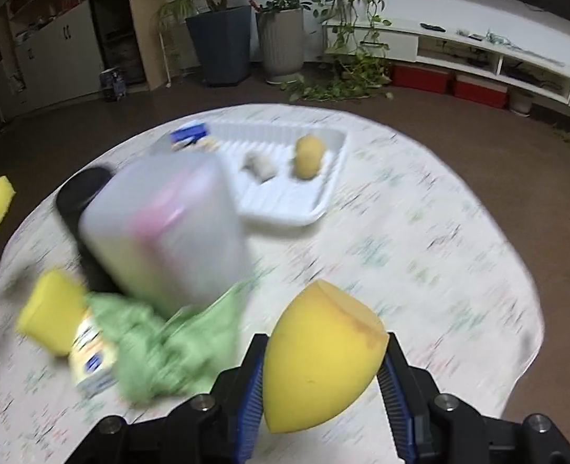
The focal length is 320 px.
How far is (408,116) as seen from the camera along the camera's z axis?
148.4 centimetres

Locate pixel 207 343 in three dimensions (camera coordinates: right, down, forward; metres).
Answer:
(-0.054, 0.074, 0.205)

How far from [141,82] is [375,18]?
1.822 meters

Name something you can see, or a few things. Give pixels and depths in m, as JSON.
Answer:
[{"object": "rounded yellow sponge", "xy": [319, 359], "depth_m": 0.090}, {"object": "green cloth", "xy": [170, 343], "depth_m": 0.205}]

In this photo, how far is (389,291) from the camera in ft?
0.896

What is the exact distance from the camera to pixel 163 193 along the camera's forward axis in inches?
7.96

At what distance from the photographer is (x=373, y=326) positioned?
3.90 inches

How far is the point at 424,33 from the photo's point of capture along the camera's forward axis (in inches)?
54.27

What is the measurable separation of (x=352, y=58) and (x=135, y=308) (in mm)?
1781

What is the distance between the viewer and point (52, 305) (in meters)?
0.219

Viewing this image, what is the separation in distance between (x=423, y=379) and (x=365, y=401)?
150mm

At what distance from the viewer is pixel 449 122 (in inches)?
56.37

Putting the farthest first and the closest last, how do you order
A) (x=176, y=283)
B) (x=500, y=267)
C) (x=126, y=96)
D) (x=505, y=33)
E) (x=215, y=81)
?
(x=126, y=96)
(x=215, y=81)
(x=505, y=33)
(x=500, y=267)
(x=176, y=283)

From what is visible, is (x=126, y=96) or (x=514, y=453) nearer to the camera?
(x=514, y=453)

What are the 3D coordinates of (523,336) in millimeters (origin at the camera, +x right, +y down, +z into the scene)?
(210, 89, 218)

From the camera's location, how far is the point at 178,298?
0.728 ft

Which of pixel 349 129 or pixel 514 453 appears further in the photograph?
pixel 349 129

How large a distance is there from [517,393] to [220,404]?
806 mm
